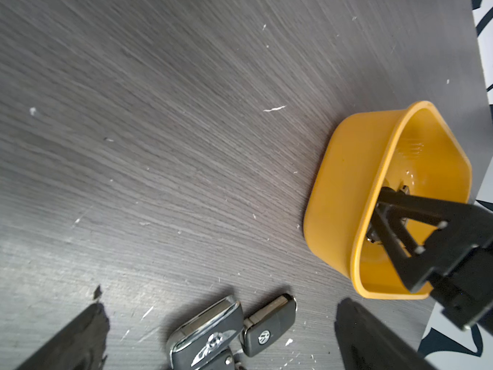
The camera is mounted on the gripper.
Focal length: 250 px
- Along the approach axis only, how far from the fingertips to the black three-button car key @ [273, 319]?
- 0.085 m
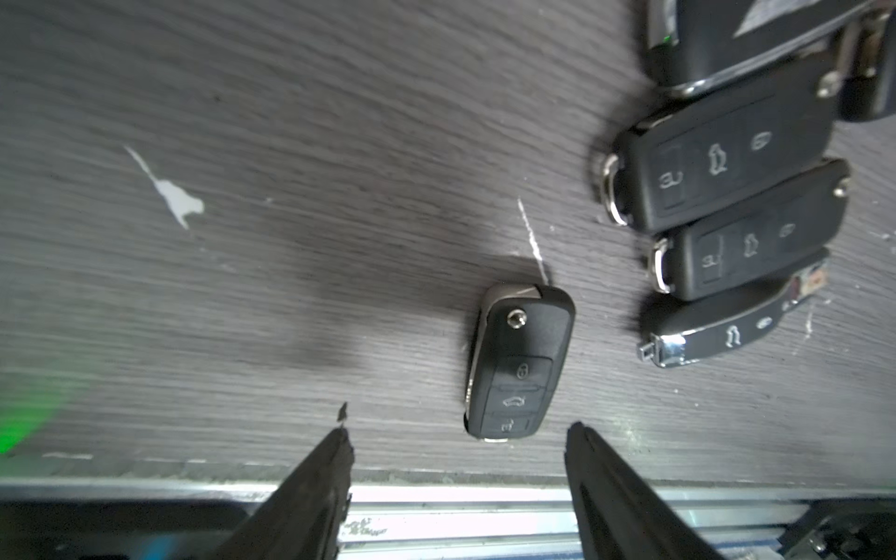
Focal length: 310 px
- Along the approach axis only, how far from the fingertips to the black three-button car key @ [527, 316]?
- 0.019 m
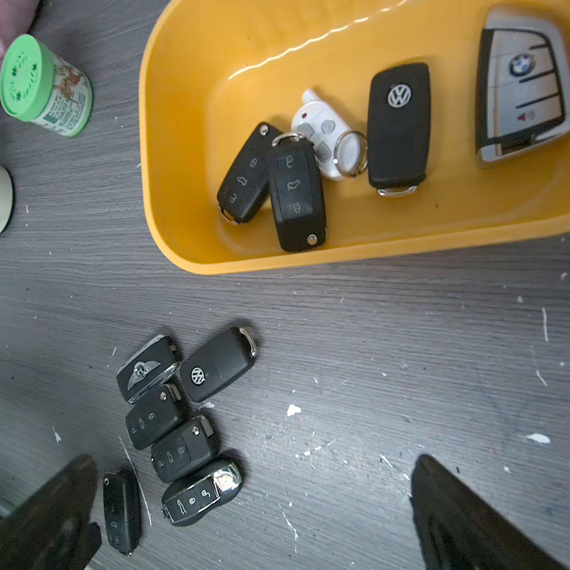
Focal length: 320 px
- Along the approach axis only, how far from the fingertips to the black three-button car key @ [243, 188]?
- 0.167 m
